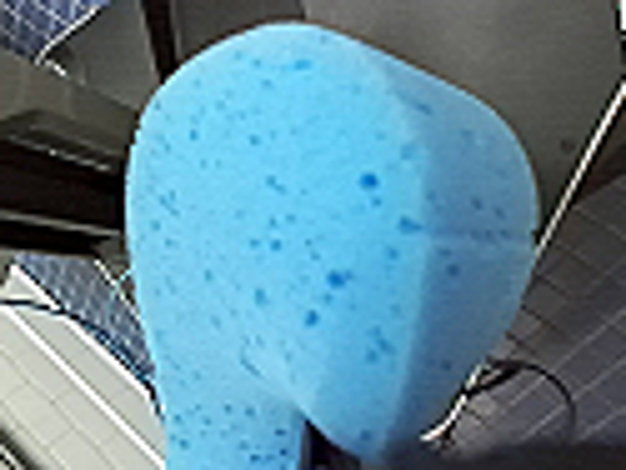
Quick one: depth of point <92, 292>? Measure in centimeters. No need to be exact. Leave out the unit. 112
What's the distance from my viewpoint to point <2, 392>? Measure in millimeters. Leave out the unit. 951
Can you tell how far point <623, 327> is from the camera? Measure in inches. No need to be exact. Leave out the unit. 26
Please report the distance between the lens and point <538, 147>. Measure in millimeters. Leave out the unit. 359
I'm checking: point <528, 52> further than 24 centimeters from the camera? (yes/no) Yes
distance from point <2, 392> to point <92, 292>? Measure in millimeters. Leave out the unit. 306
